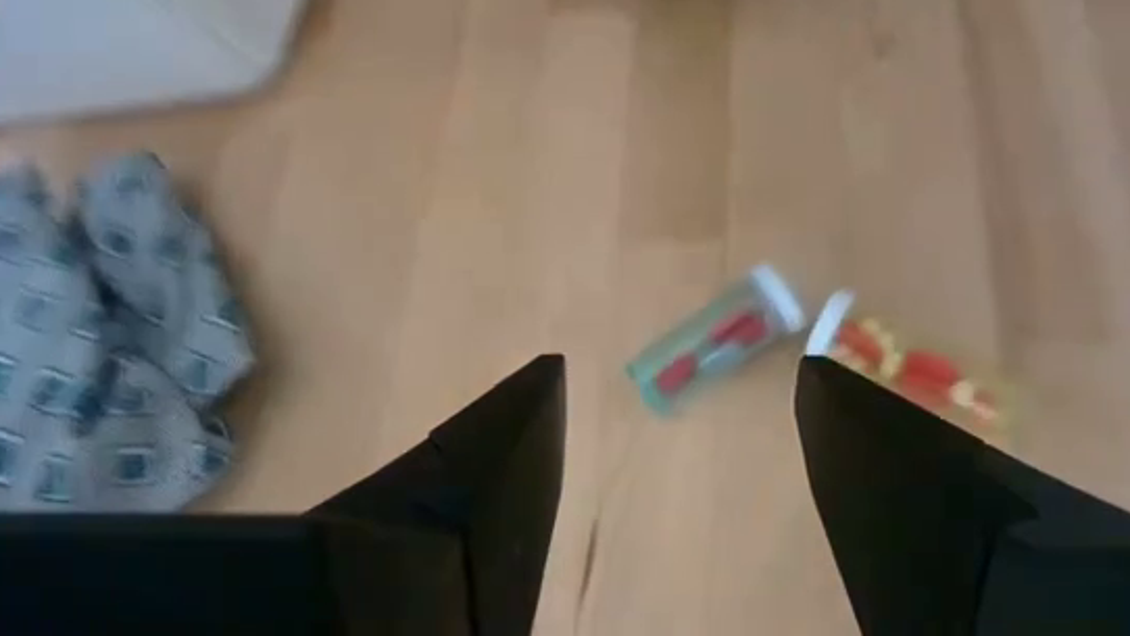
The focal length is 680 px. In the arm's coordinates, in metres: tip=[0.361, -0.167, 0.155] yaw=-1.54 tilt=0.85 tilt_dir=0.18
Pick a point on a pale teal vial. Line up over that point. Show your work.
Pale teal vial: at (707, 349)
Where the gripper would land: (713, 509)
Error right in the picture ≈ 0.003 m
Error up in the picture ≈ 0.055 m
Picture right, in the arm's axes = (cos(yaw), sin(yaw)) = (cos(-1.54), sin(-1.54)) = (0.031, -1.000)
Picture up, in the arm's axes = (-sin(yaw), cos(yaw)) = (1.000, 0.031)
Move = error right × picture right + error up × picture up = 0.003 × (0.031, -1.000) + 0.055 × (1.000, 0.031) = (0.055, -0.001) m
New position = tip + move = (0.361, -0.167) + (0.055, -0.001) = (0.416, -0.168) m
Length of the move = √(0.055² + (-0.001)²) = 0.055 m
Lined up already (within 0.02 m)? 0.055 ≥ 0.02, so no
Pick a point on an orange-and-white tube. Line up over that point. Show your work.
Orange-and-white tube: at (910, 370)
Where the gripper would land: (713, 509)
Error right in the picture ≈ 0.069 m
Error up in the picture ≈ 0.041 m
Picture right, in the arm's axes = (cos(yaw), sin(yaw)) = (cos(-1.54), sin(-1.54)) = (0.031, -1.000)
Picture up, in the arm's axes = (-sin(yaw), cos(yaw)) = (1.000, 0.031)
Move = error right × picture right + error up × picture up = 0.069 × (0.031, -1.000) + 0.041 × (1.000, 0.031) = (0.043, -0.068) m
New position = tip + move = (0.361, -0.167) + (0.043, -0.068) = (0.404, -0.235) m
Length of the move = √(0.043² + (-0.068)²) = 0.080 m
Lined up already (within 0.02 m)? 0.080 ≥ 0.02, so no
